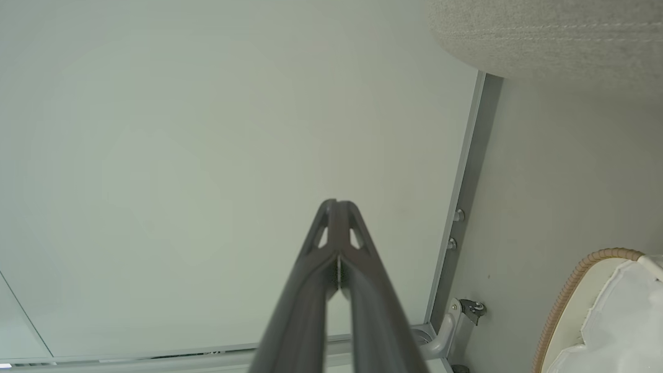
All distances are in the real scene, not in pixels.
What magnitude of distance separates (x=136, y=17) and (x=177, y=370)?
954mm

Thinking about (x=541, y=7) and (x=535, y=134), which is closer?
(x=541, y=7)

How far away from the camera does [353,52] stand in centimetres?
61.1

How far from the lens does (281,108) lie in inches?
25.24

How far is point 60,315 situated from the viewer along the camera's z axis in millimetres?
812

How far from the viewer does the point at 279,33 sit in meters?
0.579

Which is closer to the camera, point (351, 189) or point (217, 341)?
point (351, 189)

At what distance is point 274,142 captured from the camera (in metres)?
0.672

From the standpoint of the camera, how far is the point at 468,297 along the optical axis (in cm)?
87.5

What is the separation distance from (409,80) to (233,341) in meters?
0.894

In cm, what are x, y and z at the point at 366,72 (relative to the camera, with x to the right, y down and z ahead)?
(7.3, -23.8, 63.0)

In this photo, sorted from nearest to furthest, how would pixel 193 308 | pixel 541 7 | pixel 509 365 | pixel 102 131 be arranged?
pixel 541 7, pixel 102 131, pixel 509 365, pixel 193 308

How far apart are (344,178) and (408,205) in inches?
7.54

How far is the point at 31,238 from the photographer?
69.9cm

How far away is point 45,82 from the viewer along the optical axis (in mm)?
558

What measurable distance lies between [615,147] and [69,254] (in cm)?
114.7

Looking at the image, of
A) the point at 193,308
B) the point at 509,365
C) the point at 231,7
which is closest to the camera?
the point at 231,7

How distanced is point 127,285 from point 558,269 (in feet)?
3.292

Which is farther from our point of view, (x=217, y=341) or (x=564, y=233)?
(x=217, y=341)

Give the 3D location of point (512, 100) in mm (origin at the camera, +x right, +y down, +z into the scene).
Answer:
(404, -192, 676)

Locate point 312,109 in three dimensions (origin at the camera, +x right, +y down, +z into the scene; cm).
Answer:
(-4.1, -16.6, 65.0)

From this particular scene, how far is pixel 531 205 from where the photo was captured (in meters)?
0.632

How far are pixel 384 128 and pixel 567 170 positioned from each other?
35.4 cm
